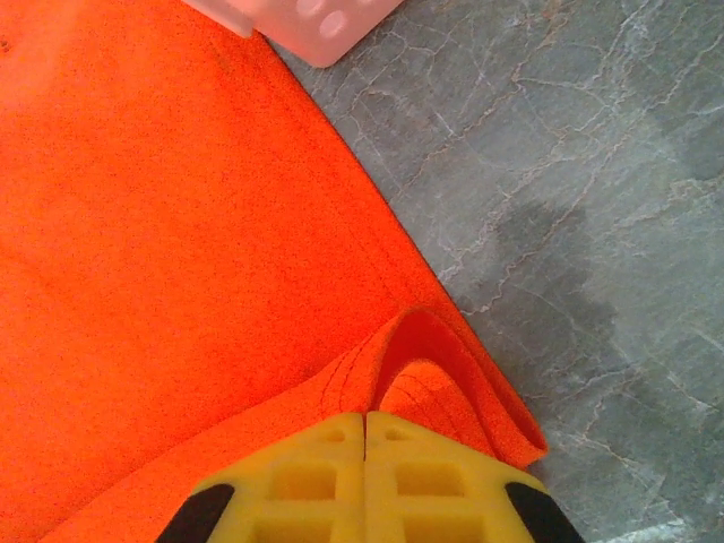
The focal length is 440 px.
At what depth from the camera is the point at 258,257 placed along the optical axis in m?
0.17

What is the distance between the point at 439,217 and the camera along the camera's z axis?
15.2 centimetres

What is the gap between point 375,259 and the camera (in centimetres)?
16.0

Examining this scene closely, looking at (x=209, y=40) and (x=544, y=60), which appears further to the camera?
(x=209, y=40)

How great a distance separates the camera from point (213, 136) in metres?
0.17

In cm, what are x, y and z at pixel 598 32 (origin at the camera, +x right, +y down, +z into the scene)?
(7.0, -7.1, 13.2)

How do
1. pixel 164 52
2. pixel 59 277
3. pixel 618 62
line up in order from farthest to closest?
pixel 59 277 > pixel 164 52 > pixel 618 62

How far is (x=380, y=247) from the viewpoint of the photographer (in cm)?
15.9

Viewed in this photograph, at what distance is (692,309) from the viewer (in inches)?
5.04

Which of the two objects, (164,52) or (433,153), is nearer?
(433,153)

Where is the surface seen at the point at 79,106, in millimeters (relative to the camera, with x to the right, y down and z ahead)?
(-123, -69, 188)

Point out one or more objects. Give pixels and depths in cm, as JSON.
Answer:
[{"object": "worktop", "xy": [588, 226], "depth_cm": 13.6}]

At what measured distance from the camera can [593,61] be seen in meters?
0.13

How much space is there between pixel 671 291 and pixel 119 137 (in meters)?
0.21

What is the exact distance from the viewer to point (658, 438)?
133 millimetres

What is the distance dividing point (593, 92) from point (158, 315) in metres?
0.18

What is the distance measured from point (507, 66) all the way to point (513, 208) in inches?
1.80

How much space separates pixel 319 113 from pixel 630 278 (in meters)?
0.12
